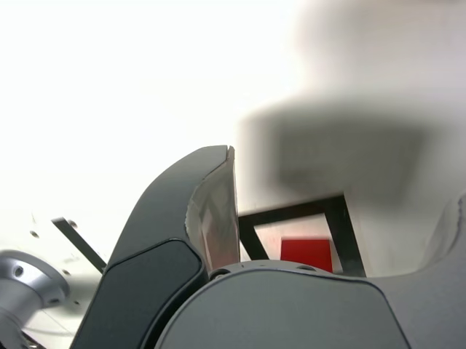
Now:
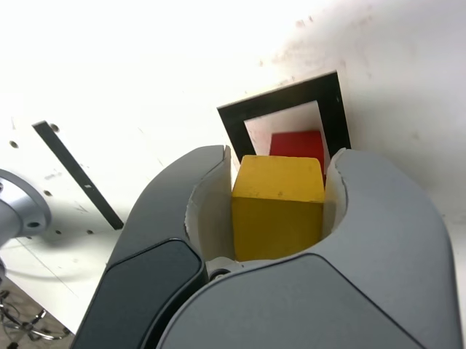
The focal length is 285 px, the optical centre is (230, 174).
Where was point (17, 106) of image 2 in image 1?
[37, 205]
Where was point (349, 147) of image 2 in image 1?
[358, 251]
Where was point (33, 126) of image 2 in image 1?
[53, 221]
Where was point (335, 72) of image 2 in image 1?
[341, 191]
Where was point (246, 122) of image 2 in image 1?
[256, 227]
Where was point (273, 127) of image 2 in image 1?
[282, 234]
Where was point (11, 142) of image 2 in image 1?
[32, 232]
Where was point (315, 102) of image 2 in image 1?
[323, 214]
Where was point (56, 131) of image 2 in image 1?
[74, 227]
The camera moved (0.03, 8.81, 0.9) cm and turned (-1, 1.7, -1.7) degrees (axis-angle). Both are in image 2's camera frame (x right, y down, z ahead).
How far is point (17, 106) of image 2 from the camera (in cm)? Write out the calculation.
Match in image 1: (37, 205)
Lens distortion: small
With the camera's turn undone = (37, 205) rotated by (1, -1.7, 1.7) degrees = (24, 195)
Parallax in y = 195 - 106 = 89 px
Pixels from centre = 195 - 174 = 21 px
Depth = (focal length · move down - pixels from centre · move ahead) / parallax = (285 · 8.81 - 21 · 0.9) / 89 = (2510.85 - 18.9) / 89 = 2491.95 / 89 = 28.0 cm
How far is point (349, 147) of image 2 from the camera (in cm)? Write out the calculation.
Match in image 1: (358, 251)
Lens distortion: small
With the camera's turn undone = (358, 251) rotated by (1, -1.7, 1.7) degrees = (345, 248)
Parallax in y = 248 - 147 = 101 px
Pixels from centre = 248 - 174 = 74 px
Depth = (focal length · move down - pixels from centre · move ahead) / parallax = (285 · 8.81 - 74 · 0.9) / 101 = (2510.85 - 66.6) / 101 = 2444.25 / 101 = 24.2 cm
